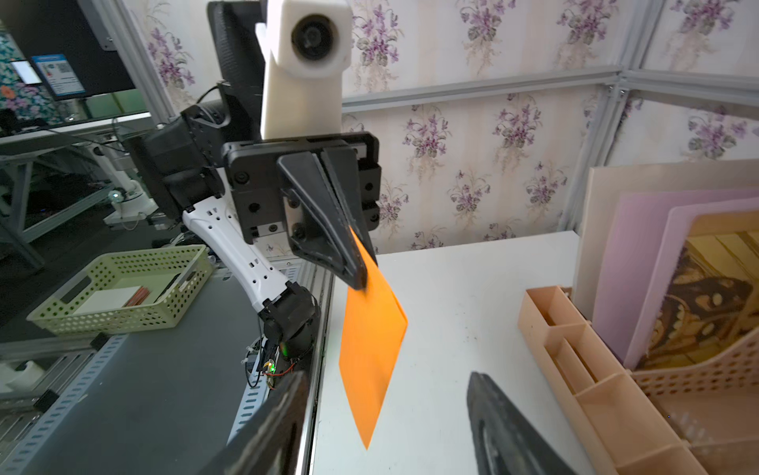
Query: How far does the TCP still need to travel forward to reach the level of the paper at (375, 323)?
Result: 3.5 cm.
